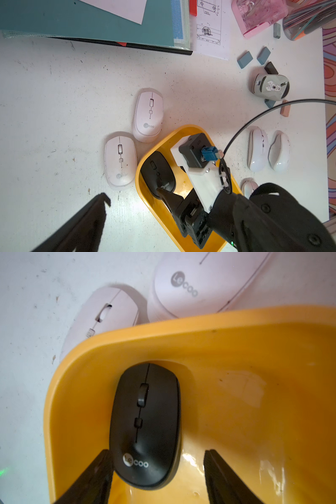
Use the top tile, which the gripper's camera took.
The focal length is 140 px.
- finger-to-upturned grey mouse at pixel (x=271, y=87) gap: 16.3 inches
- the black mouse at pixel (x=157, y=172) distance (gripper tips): 7.8 inches
